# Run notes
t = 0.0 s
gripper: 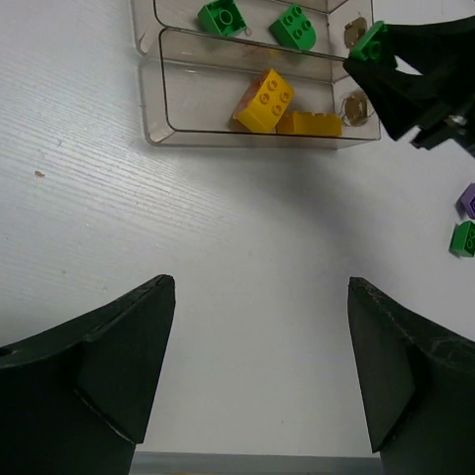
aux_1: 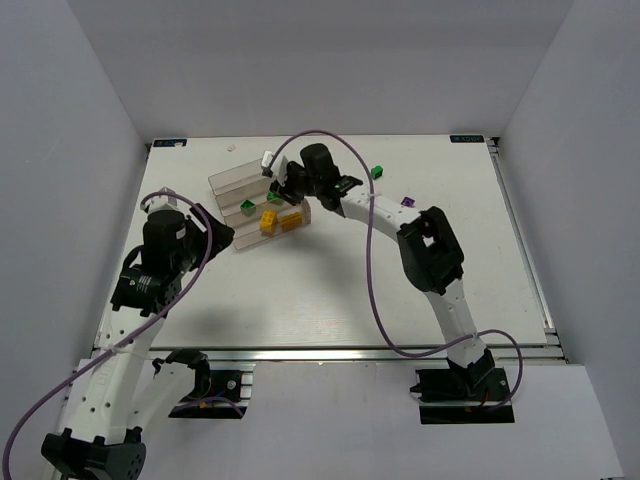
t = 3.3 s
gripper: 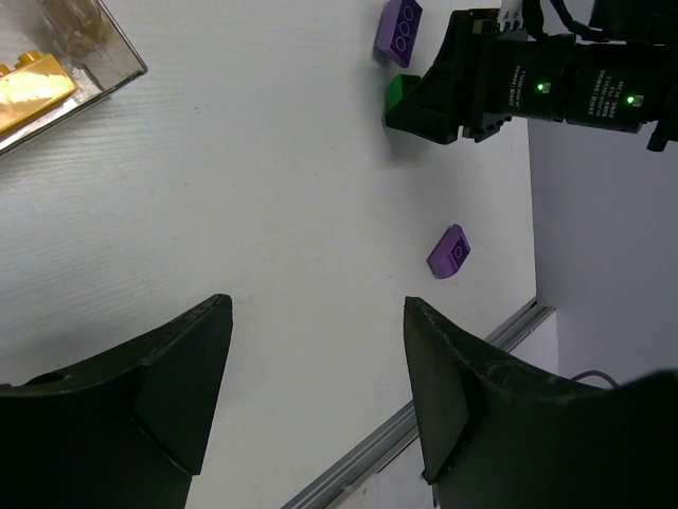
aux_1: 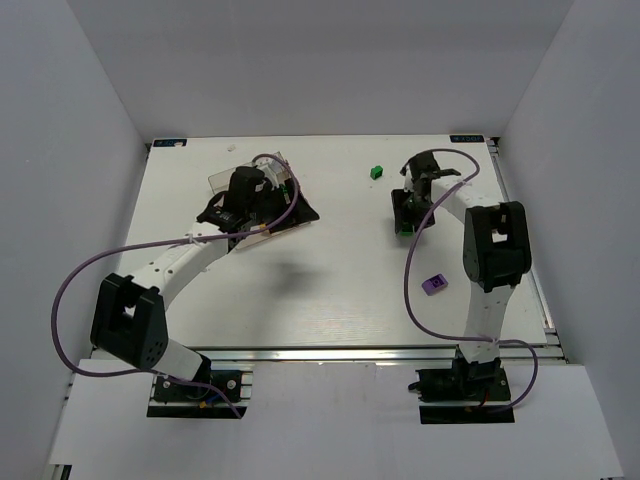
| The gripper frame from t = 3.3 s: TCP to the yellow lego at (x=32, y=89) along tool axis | 4.2 inches |
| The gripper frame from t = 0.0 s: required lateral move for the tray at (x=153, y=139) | Left |
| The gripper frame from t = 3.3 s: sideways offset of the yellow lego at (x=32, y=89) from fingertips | 5.5 inches left |
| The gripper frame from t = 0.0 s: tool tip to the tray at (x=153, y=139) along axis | 8.1 inches |
